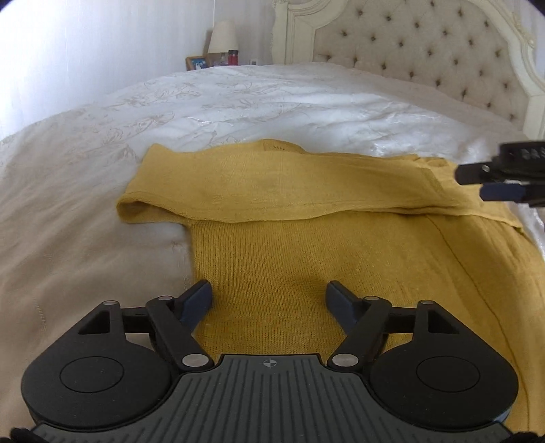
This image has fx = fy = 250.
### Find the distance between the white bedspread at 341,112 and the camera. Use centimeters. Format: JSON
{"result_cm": 45.2}

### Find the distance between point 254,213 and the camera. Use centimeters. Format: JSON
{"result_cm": 18.9}

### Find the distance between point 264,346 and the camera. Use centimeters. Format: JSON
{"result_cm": 11.4}

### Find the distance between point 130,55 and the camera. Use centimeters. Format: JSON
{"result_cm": 103.7}

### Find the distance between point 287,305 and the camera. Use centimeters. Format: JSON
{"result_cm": 13.3}

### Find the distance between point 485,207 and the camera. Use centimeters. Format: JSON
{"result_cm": 22.9}

